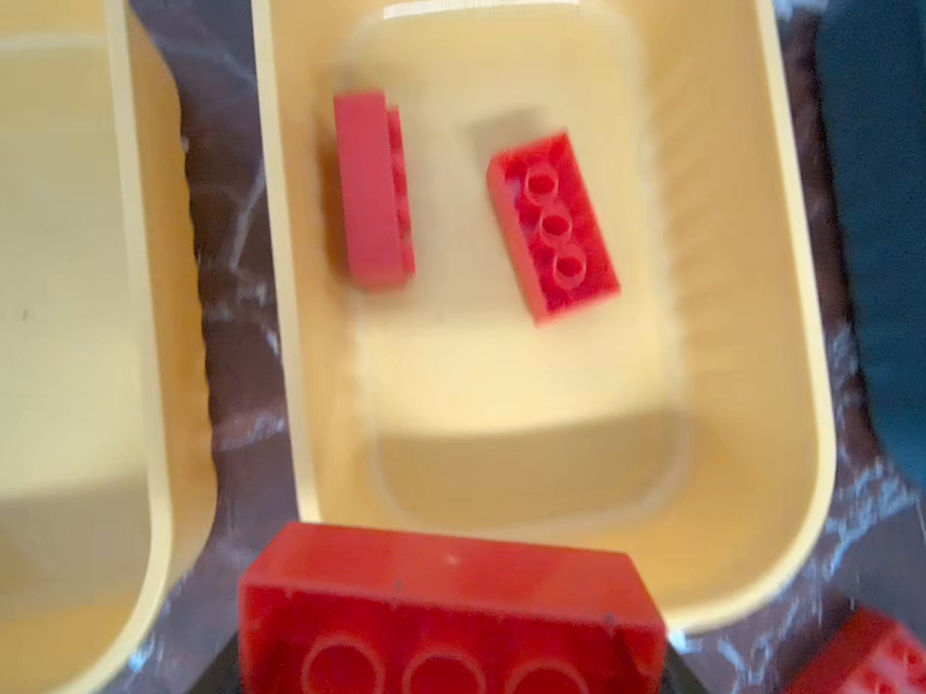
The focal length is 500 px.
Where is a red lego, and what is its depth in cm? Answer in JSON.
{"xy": [451, 666], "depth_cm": 7.1}
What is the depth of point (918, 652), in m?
0.197
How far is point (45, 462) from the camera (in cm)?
20.2
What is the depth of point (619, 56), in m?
0.219
